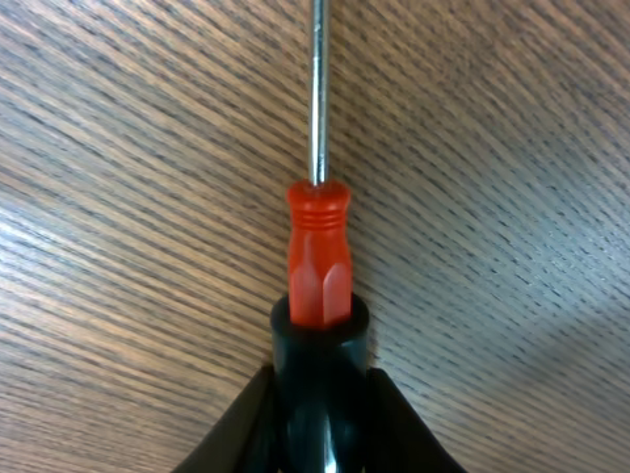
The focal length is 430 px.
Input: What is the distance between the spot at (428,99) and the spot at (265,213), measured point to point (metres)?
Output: 0.035 metres
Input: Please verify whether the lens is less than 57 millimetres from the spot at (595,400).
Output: no
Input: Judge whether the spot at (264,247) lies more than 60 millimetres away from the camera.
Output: yes
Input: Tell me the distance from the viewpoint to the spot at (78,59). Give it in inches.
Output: I'd estimate 2.6 inches.
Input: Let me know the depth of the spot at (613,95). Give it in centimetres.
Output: 7.5 centimetres or so.
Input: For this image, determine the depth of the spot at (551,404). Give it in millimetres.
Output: Roughly 111 millimetres.
